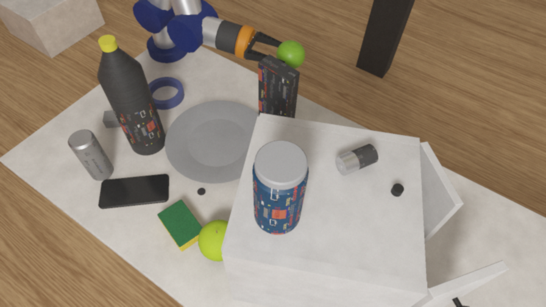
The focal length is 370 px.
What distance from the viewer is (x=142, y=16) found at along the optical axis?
99.2 cm

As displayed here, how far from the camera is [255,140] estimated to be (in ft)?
2.098

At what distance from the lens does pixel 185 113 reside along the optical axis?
97.4 cm

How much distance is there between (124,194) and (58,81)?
1.719 metres

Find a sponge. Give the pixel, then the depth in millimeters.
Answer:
(180,225), 778 millimeters

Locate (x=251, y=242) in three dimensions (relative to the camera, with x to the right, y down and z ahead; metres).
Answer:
(-0.030, 0.127, 0.535)

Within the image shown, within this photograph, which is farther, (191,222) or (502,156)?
(502,156)

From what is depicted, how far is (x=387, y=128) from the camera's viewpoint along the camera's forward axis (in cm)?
205.3

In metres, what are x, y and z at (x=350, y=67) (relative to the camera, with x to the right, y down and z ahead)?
(0.485, -0.534, 2.323)

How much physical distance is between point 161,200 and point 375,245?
1.637 feet

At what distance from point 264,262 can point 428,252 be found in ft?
1.443

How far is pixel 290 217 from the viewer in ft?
1.636

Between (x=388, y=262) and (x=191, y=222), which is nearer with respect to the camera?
(x=388, y=262)

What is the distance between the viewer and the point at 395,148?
2.089 feet

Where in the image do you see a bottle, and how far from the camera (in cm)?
(130, 98), 75.4 cm

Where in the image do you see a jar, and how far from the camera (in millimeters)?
(279,186), 426 millimeters

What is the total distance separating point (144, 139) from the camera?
33.96 inches

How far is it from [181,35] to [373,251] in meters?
0.672

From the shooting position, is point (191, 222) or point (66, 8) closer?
point (191, 222)

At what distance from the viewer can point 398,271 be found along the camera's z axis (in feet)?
1.693

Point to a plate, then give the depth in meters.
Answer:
(211, 141), 0.938 meters
